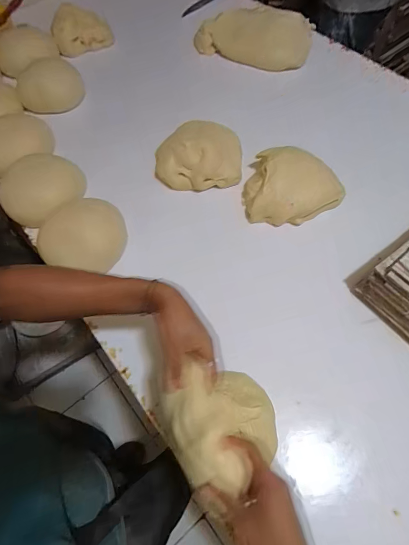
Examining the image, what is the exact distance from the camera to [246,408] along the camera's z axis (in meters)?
0.446

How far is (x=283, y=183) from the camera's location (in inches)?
24.75

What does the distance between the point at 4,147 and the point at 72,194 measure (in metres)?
0.316

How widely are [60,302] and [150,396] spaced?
0.224 m

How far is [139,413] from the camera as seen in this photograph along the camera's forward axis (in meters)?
1.219

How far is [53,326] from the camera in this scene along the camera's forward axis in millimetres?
1332

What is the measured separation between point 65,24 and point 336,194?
0.886 metres

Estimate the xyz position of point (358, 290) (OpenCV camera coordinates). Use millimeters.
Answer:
(274, 32, 566)

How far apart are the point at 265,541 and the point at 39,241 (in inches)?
23.64

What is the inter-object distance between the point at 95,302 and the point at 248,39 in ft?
2.853

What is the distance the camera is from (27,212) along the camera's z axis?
0.634 m

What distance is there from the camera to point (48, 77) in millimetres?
871

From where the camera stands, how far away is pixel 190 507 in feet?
3.570

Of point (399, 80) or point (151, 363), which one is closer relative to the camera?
point (151, 363)

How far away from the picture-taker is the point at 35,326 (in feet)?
4.322

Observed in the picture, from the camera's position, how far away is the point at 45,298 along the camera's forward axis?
38.2 cm

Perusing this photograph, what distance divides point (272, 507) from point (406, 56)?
89.59 inches

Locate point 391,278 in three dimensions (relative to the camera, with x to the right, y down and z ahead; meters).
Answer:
(0.290, 0.010, 0.492)

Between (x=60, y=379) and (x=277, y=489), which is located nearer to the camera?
(x=277, y=489)

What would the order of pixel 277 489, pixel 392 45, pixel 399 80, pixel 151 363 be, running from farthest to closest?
pixel 392 45, pixel 399 80, pixel 151 363, pixel 277 489

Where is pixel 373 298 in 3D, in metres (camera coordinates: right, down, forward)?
(0.291, 0.045, 0.548)

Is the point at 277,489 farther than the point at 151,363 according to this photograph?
No

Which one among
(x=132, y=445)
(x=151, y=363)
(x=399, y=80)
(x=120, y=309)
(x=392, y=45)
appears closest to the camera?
(x=120, y=309)
